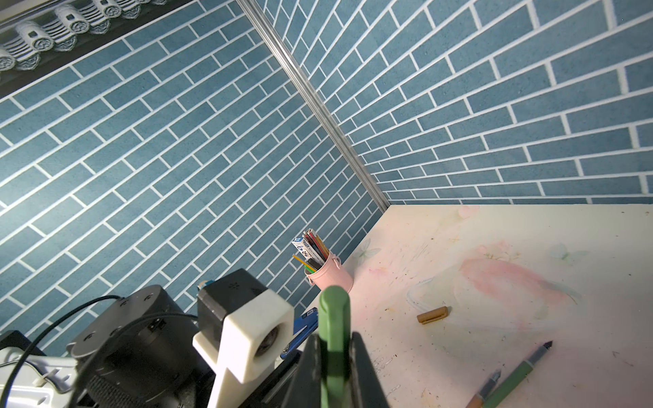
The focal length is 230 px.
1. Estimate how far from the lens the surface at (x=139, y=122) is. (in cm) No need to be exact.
58 centimeters.
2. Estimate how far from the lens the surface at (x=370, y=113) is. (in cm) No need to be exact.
65 centimeters.
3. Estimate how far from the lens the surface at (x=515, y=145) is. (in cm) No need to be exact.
44 centimeters.
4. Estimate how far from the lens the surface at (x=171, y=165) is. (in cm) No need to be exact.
61 centimeters.
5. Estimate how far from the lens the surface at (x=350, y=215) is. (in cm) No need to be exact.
86 centimeters.
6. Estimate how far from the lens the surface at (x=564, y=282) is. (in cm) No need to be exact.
35 centimeters.
